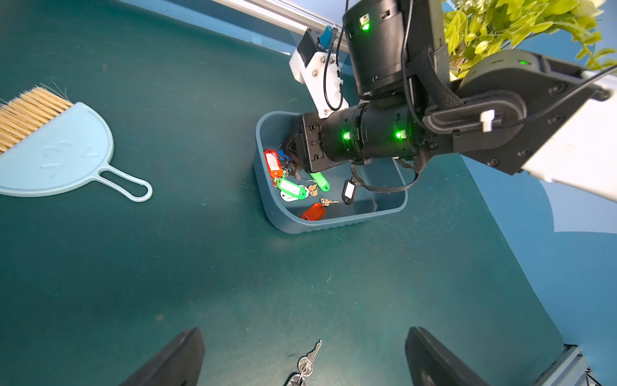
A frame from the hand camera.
Operator: If the left half of the photo were blacked out, could you still see the pale blue dustpan?
Robot: no
Operator: If the image were rotated 180 degrees, which side of the pale blue dustpan would the pale-tagged key @ [305, 363] be on, right or left?
Robot: left
Operator: Discarding the one that sits lower in the picture, which of the pale-tagged key @ [305, 363] or the pale blue dustpan is kept?
Robot: the pale blue dustpan
Operator: If objects were handed over in order from the top of the image to the bottom, which of the pale blue dustpan or the pale-tagged key @ [305, 363] would be handed over last?
Robot: the pale-tagged key
